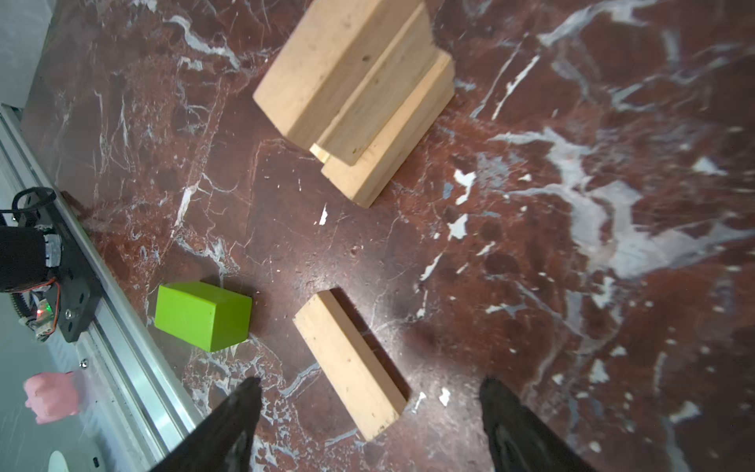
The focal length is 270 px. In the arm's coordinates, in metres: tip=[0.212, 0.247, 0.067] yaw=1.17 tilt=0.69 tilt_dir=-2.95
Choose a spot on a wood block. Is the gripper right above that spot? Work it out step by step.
Wood block: at (373, 400)
Going straight down, the gripper lands at: (408, 343)
Offset right in the picture ≈ -0.015 m
Offset up in the picture ≈ -0.025 m
Picture right, in the arm's axes = (cos(yaw), sin(yaw)) = (cos(1.17), sin(1.17)) = (0.390, 0.921)
Picture up, in the arm's axes = (-sin(yaw), cos(yaw)) = (-0.921, 0.390)
Move = offset right * picture right + offset up * picture up = -0.015 * (0.390, 0.921) + (-0.025) * (-0.921, 0.390) = (0.017, -0.024) m
New position = tip + move = (0.212, 0.247) + (0.017, -0.024) = (0.229, 0.223) m
Distance to move = sqrt(0.017^2 + (-0.024)^2) = 0.029 m
Lined up (within 0.02 m)? 0.029 >= 0.02, so no
